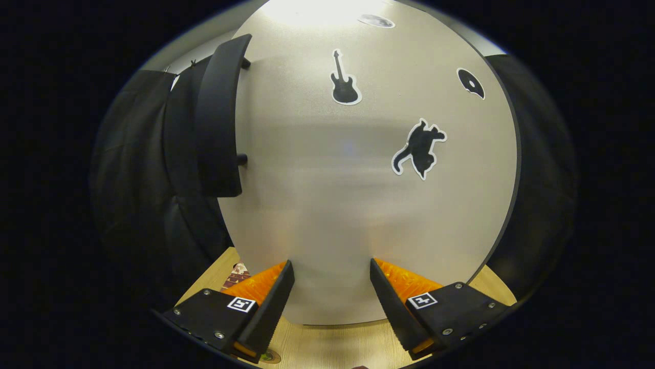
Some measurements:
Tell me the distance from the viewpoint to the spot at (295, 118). 0.107 metres from the camera.
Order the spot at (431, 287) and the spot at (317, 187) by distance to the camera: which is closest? The spot at (431, 287) is nearer the lens.
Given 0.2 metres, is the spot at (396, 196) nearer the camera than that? yes
